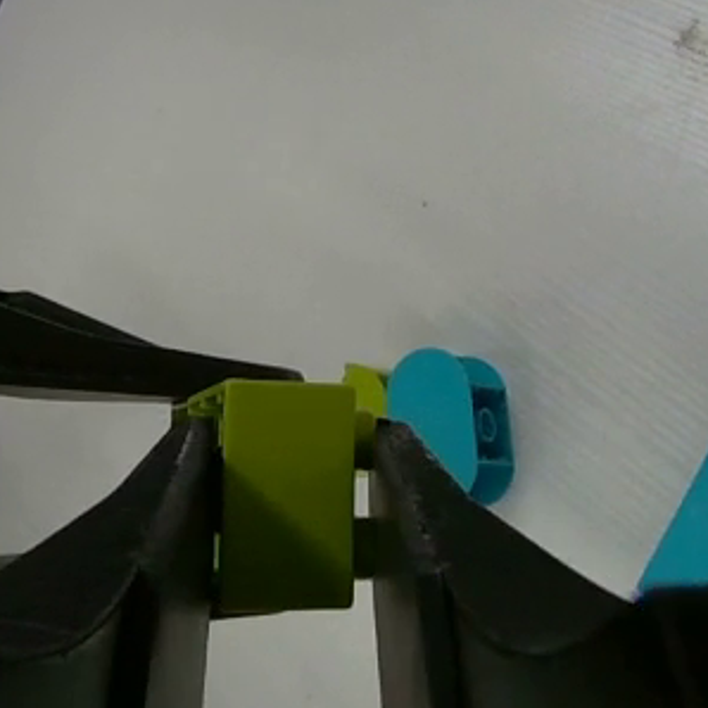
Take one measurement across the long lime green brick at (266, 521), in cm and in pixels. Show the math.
True size ≈ 3.2 cm
Endpoints: (266, 381), (266, 611)
Apparent size = 611 − 381 = 230 px
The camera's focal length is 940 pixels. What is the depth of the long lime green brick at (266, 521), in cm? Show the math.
Depth = focal length × true size / apparent size = 940 × 3.2 / 230 = 13.1 cm
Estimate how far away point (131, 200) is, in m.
0.55
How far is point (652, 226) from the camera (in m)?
0.35
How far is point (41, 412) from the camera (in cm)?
56.9
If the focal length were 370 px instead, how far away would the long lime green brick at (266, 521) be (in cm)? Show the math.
Depth = focal length × true size / apparent size = 370 × 3.2 / 230 = 5.1 cm
